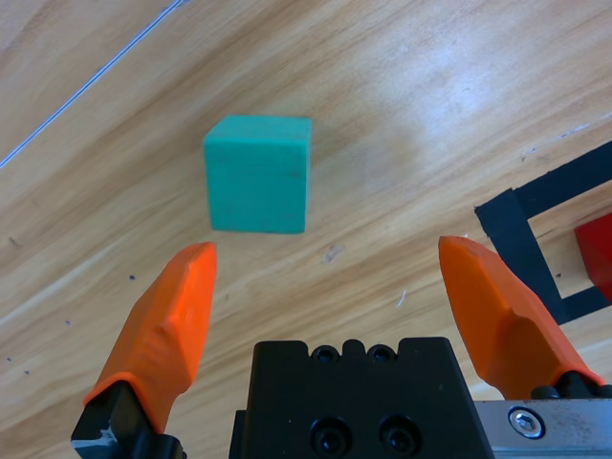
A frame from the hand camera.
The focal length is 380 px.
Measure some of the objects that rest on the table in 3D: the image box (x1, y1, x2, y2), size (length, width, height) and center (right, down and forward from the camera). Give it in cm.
- green cube: [204, 116, 312, 233], [4.1, 4.0, 4.1], [-1.8, -2.7, 16.7] cm

